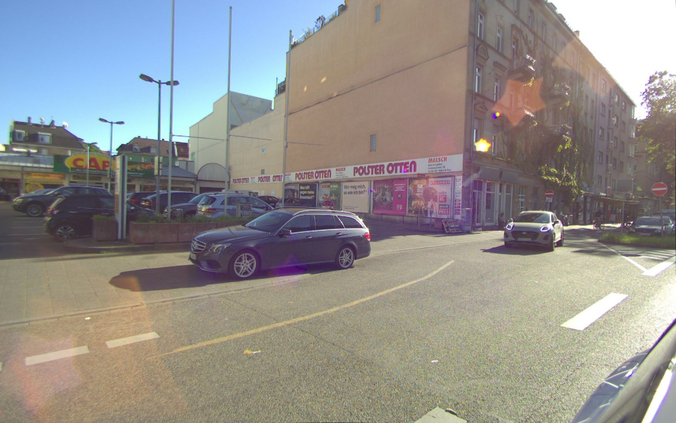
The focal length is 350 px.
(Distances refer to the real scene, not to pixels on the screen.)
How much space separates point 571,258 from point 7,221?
2223 cm

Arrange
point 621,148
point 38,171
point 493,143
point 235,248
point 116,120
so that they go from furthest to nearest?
point 621,148 > point 38,171 > point 116,120 > point 493,143 > point 235,248

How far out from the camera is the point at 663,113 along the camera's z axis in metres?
44.3

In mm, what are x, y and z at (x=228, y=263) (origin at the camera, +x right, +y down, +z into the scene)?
(-2191, 1131, 7303)

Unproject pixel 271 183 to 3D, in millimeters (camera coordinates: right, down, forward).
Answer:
(-7852, -2987, 44367)

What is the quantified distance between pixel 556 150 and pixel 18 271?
36.5 m

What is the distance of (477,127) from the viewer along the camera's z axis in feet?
75.3

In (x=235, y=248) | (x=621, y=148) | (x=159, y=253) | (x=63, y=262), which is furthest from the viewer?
(x=621, y=148)

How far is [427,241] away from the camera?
15.2m

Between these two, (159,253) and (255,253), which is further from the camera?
(159,253)

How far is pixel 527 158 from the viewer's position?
27886 mm

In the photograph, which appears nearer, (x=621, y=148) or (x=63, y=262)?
(x=63, y=262)

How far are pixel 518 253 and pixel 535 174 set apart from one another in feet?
64.0

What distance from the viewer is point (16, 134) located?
76233mm

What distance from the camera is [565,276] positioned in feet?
26.0

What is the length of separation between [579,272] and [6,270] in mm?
12456

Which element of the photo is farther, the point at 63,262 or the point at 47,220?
the point at 47,220

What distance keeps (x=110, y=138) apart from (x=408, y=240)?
22.8m

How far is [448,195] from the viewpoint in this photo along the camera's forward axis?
2206 cm

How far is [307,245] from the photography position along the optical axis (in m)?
8.47

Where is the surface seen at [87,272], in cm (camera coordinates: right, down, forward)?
(-501, 128, 711)

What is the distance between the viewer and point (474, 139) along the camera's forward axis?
21.9 meters

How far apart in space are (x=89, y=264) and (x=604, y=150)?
52.9 meters
